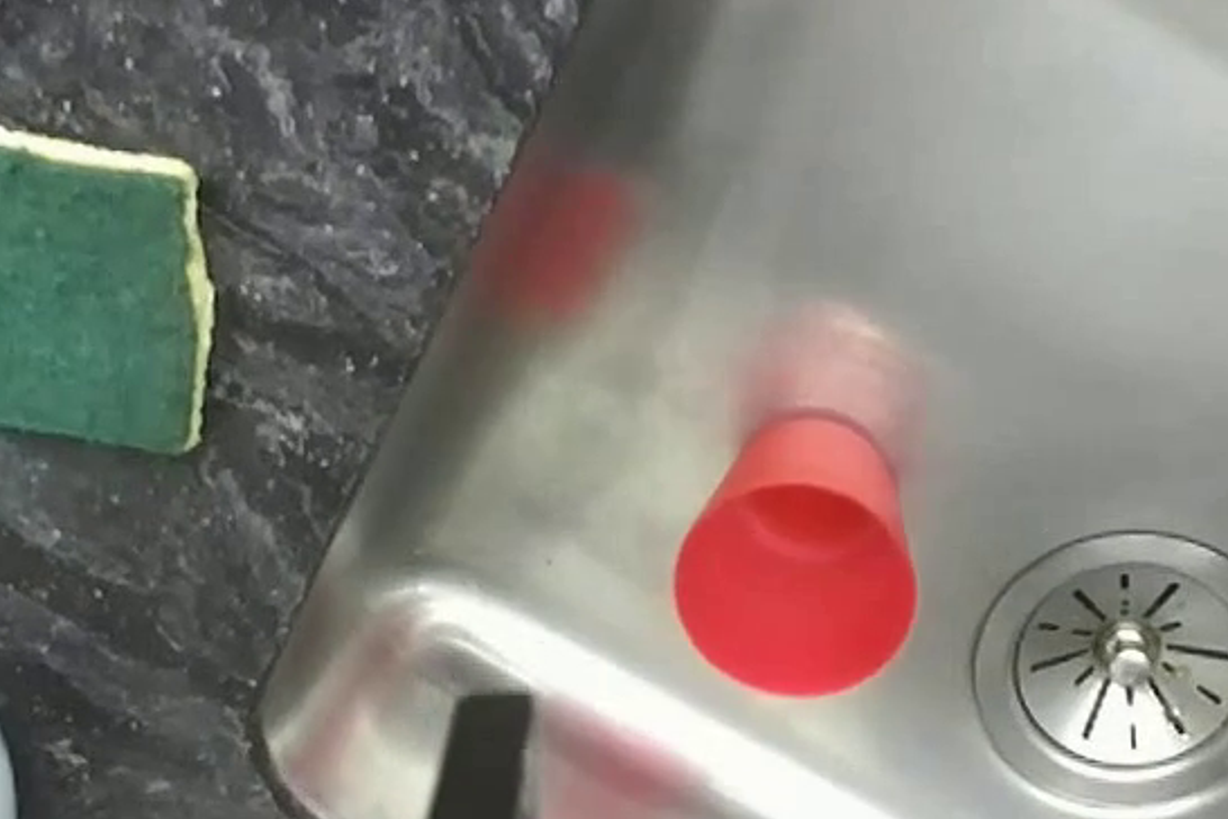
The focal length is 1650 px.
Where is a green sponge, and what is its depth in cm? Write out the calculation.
Pixel: (64, 291)
Opposite edges: (44, 434), (76, 143)
Span in pixels = √((76 - 44)² + (434 - 143)²) = 293 px
Real span ≈ 8.0 cm
Depth = focal length · real span / span in pixels = 1650 · 8.0 / 293 = 45.1 cm
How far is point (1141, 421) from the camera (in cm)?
56.8
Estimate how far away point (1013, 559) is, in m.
0.600
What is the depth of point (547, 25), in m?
0.399
